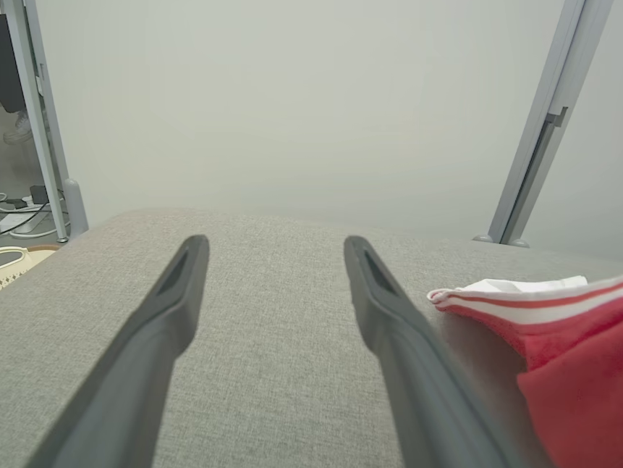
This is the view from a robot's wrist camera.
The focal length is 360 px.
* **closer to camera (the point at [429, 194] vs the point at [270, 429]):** the point at [270, 429]
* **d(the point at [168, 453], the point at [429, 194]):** 645 mm
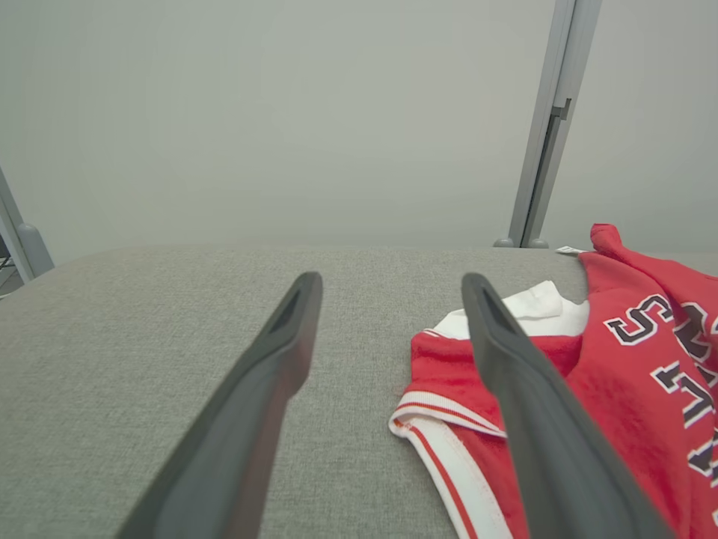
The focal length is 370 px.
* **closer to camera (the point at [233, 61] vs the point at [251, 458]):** the point at [251, 458]
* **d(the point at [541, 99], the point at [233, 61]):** 496 mm
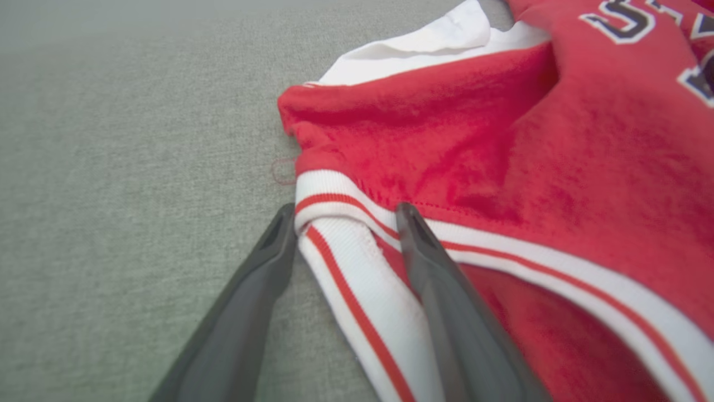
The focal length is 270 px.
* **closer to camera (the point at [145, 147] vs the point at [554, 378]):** the point at [554, 378]
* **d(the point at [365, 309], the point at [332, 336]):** 13 mm
